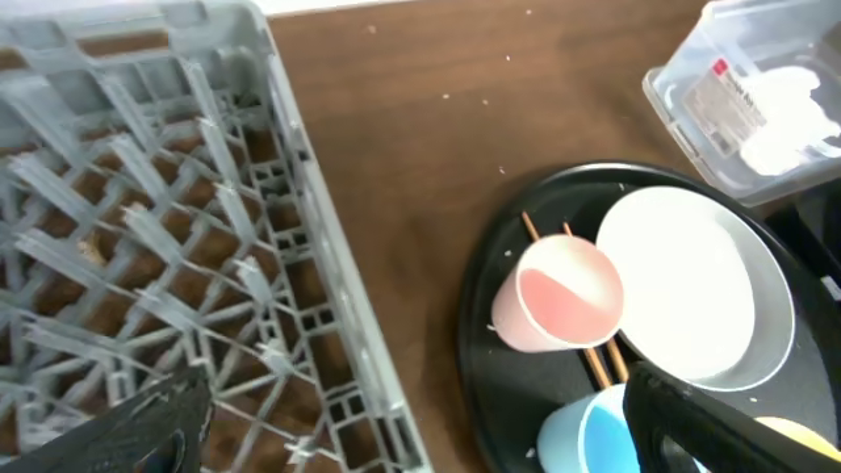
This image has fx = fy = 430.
the black tray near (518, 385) along-axis offset from the fingertips (meters)	0.18
the black tray left or right of hand	right
